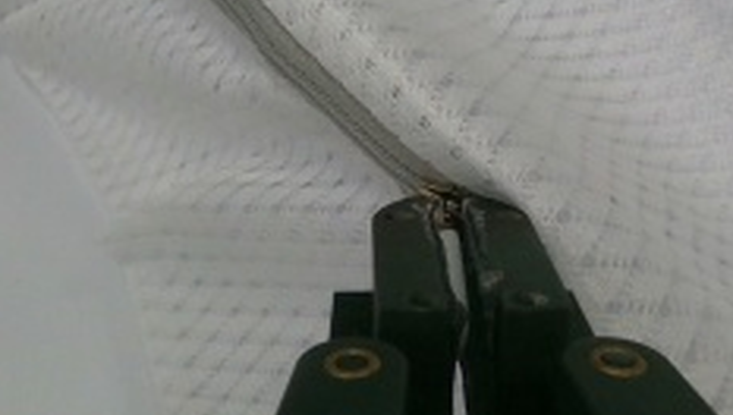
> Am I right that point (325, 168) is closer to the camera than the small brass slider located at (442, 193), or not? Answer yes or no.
No
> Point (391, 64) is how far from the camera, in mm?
About 109 mm from the camera.
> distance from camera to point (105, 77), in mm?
It's 189 mm away.
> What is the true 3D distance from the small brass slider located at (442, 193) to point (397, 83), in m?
Approximately 0.02 m.
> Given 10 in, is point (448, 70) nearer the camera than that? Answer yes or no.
Yes
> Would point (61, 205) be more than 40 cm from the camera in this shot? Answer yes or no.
No
